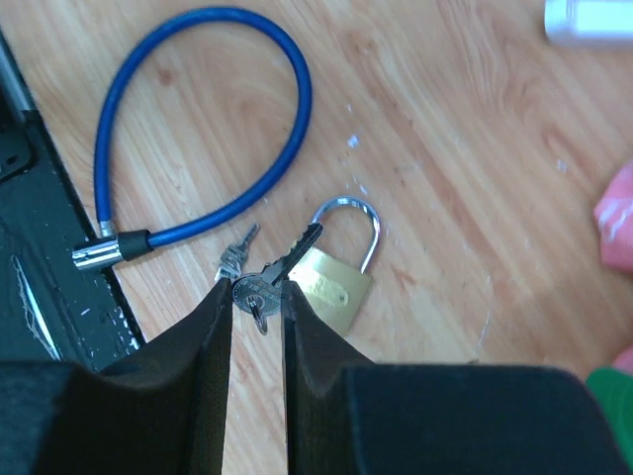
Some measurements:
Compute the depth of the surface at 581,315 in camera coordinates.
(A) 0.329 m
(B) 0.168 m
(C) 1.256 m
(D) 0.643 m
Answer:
(A)
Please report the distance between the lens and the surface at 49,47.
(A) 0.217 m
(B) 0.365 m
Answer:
(B)
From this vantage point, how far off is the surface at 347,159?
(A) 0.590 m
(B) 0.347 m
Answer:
(B)
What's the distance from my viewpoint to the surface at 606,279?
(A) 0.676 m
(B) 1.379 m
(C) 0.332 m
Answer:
(C)
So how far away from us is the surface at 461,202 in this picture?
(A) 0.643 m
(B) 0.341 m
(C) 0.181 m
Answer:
(B)
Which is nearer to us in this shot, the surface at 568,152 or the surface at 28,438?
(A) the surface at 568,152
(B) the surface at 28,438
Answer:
(B)
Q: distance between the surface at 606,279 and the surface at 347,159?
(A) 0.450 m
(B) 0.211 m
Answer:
(B)
